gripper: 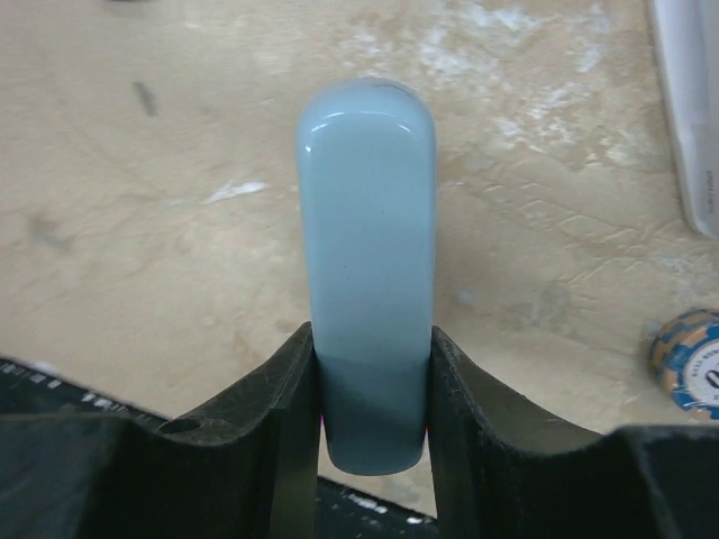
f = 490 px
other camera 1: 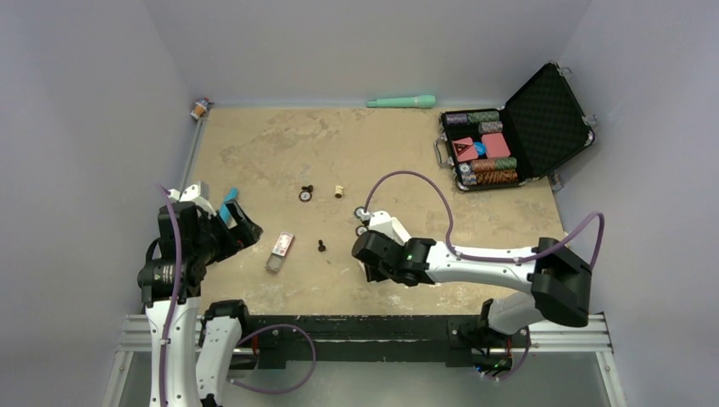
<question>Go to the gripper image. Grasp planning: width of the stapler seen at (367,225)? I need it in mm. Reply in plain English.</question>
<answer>The width across the stapler seen at (367,225) works out to 27 millimeters.</answer>
